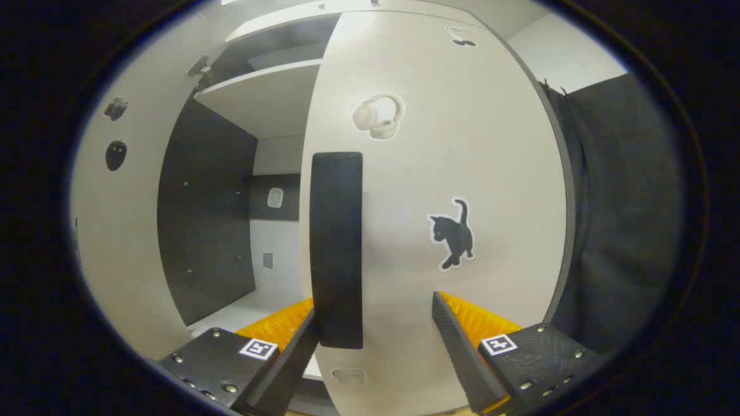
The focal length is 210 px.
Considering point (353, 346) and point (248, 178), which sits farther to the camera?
point (248, 178)

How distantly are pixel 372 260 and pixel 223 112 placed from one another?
1.349 ft

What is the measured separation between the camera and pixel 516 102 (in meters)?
0.146

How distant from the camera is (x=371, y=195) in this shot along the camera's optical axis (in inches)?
5.62

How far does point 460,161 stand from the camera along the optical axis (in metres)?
0.143

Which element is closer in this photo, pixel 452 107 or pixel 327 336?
pixel 327 336

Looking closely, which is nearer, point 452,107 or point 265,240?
point 452,107

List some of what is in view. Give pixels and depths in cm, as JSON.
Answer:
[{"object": "handle", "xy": [336, 251], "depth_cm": 11.0}]

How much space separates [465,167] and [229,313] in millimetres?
444

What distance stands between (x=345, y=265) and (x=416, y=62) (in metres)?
0.215

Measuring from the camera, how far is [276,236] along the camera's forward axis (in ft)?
1.457

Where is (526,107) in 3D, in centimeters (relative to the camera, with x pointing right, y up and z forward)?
(16.9, 12.5, 14.5)

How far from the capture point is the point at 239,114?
1.012 feet

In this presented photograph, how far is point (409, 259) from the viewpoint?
0.140m

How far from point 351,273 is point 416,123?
0.434 ft

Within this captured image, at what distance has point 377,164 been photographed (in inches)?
5.67

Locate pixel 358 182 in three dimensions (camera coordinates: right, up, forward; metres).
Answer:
(-0.006, 0.016, 0.112)

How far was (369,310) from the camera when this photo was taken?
0.137 meters
